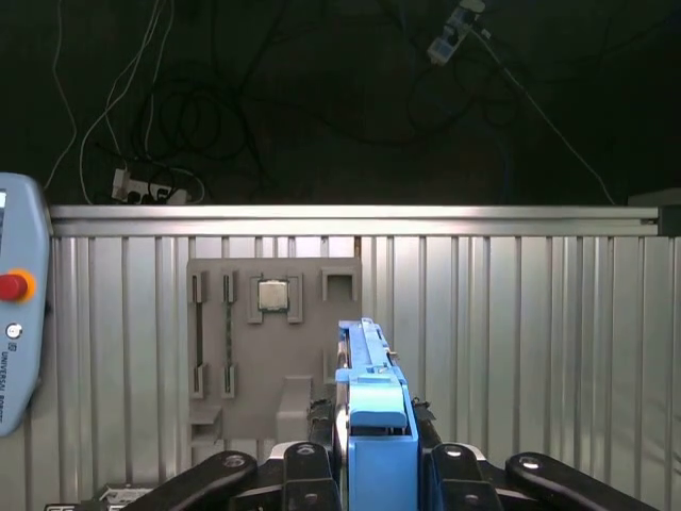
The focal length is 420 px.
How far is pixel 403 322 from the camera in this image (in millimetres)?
514

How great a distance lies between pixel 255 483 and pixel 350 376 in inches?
2.11

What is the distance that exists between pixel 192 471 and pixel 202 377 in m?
0.401

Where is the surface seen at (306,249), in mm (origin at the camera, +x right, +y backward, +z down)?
(-40, -506, -13)

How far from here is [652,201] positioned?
4.362ft

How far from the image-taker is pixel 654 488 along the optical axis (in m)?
0.533

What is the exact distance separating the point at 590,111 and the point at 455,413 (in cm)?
126.8

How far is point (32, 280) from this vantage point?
1.505 feet

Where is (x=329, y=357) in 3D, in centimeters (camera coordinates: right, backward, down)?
(-1.3, -49.8, 11.4)

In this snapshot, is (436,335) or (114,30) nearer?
(436,335)

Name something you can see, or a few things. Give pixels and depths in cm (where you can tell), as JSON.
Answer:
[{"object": "grey fixture plate", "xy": [270, 350], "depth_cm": 49.7}, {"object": "ribbed metal table", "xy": [531, 320], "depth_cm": 52.1}, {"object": "red button", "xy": [12, 286]}, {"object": "small chip", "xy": [272, 294], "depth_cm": 48.6}]

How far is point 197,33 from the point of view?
1297 mm

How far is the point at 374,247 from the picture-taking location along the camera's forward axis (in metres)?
0.511

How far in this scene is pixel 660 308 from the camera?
1.733 feet

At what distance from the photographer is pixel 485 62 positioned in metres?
1.332

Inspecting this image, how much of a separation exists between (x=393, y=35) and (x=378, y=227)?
1.048 m

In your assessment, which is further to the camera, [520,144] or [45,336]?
[520,144]

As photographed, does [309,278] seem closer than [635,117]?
Yes
